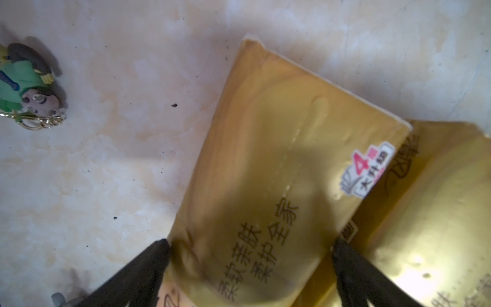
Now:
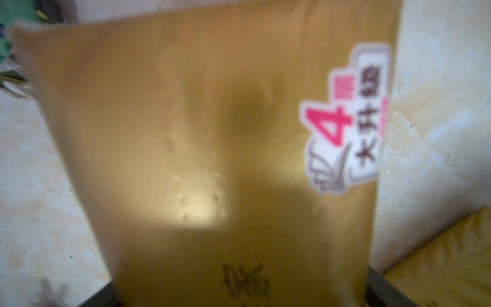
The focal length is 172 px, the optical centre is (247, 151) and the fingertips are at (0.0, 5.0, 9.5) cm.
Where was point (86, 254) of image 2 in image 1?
[97, 241]
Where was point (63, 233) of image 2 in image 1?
[78, 226]
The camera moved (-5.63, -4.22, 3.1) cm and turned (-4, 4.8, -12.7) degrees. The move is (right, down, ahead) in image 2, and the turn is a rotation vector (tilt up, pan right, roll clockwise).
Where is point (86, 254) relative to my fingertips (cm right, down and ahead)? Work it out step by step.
Match in image 1: (97, 241)
Lens distortion: small
Corrected for the turn = (97, 241) rotated by (4, -4.8, 12.7) degrees = (58, 195)
Parallax in y = 195 - 254 = -59 px
Pixels from centre = 195 - 151 = 44 px
Depth = (focal length * move down - pixels from centre * move ahead) / parallax = (172 * (-4.22) - 44 * 3.1) / (-59) = (-725.84 - 136.4) / (-59) = -862.24 / (-59) = 14.6 cm
Right of the camera: about -13.7 cm
Down from the camera: about 8.2 cm
From the fingertips = (right, down, depth) - fingertips = (-13.7, 8.2, 14.6) - (0.0, 5.0, 9.5) = (-13.7, 3.2, 5.1) cm
Between the fingers? no
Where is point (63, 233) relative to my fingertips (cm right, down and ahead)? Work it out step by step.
Match in image 1: (78, 226)
Lens distortion: small
Corrected for the turn = (78, 226) rotated by (4, -4.8, 12.7) degrees = (39, 176)
Parallax in y = 176 - 233 = -57 px
Pixels from centre = 176 - 151 = 25 px
Depth = (focal length * move down - pixels from centre * move ahead) / parallax = (172 * (-4.22) - 25 * 3.1) / (-57) = (-725.84 - 77.5) / (-57) = -803.34 / (-57) = 14.1 cm
Right of the camera: about -15.1 cm
Down from the camera: about 6.3 cm
From the fingertips = (right, down, depth) - fingertips = (-15.1, 6.3, 14.1) - (0.0, 5.0, 9.5) = (-15.1, 1.3, 4.6) cm
Between the fingers? no
